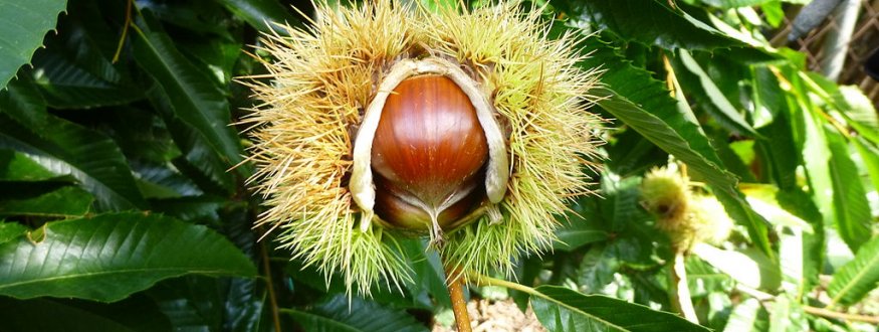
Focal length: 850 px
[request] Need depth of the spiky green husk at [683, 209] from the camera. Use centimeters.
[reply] 51.7cm or so.
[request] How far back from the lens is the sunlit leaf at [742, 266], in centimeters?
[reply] Depth: 53.1cm.
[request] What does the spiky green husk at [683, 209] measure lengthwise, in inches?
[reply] close to 2.4in
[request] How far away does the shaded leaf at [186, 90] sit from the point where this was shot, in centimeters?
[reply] The depth is 37.5cm.
